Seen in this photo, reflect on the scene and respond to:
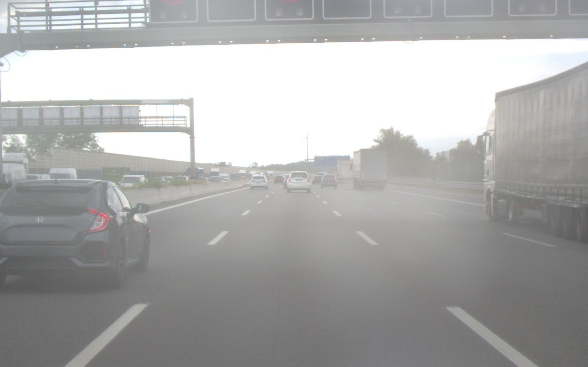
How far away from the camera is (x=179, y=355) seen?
394 inches

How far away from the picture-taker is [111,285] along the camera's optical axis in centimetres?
1387

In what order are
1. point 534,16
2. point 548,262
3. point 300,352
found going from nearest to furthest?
point 300,352 < point 548,262 < point 534,16

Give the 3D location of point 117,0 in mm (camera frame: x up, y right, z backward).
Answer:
(5550, -5384, -36466)

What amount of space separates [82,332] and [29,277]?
73.7 inches

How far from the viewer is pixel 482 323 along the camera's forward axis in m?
12.3

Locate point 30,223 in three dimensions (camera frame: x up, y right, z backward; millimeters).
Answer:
(-435, -2894, -13099)

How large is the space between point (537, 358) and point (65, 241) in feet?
18.4

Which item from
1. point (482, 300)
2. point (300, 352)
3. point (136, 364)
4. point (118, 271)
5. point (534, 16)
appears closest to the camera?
point (136, 364)

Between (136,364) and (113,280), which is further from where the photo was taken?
(113,280)

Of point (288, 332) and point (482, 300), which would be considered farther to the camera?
point (482, 300)

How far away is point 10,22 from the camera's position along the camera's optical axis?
1426 inches

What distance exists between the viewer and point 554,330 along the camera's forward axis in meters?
11.8

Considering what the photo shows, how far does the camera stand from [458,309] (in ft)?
44.8

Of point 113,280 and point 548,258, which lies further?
point 548,258

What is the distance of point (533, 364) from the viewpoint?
9.66 meters

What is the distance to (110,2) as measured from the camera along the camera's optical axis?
36.5 meters

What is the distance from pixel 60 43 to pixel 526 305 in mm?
24845

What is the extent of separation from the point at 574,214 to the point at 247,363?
1980 cm

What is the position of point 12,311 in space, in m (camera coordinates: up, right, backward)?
(-1.42, -3.12, -13.25)

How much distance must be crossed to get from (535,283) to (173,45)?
75.2 ft

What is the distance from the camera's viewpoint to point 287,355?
390 inches

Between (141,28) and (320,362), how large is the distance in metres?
27.9
